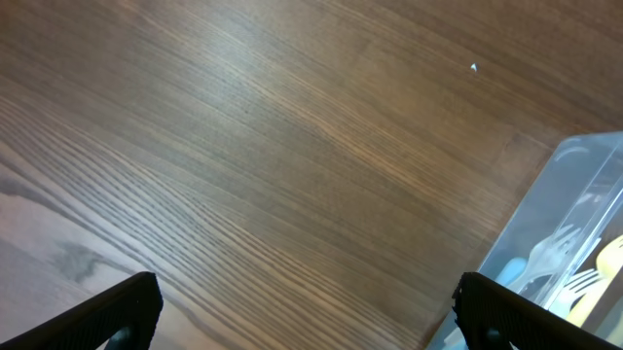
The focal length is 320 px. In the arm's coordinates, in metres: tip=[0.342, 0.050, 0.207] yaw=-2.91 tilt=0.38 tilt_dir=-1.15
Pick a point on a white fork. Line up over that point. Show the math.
White fork: at (585, 281)
Where the gripper would land: (327, 192)
Gap right in the image ≈ 0.255 m
Gap up in the image ≈ -0.085 m
Image right, in the arm's axes = (cos(yaw), sin(yaw)) = (cos(-2.91), sin(-2.91)) = (-0.973, -0.230)
Image up, in the arm's axes = (-sin(yaw), cos(yaw)) = (0.230, -0.973)
Move = gap right × image right + gap up × image up = 0.255 × (-0.973, -0.230) + (-0.085) × (0.230, -0.973) = (-0.268, 0.024) m
Goal = tip + move = (0.342, 0.050) + (-0.268, 0.024) = (0.074, 0.074) m
Distance to move = √((-0.268)² + 0.024²) = 0.269 m
Lined up before the move (within 0.02 m)? 0.269 ≥ 0.02, so no
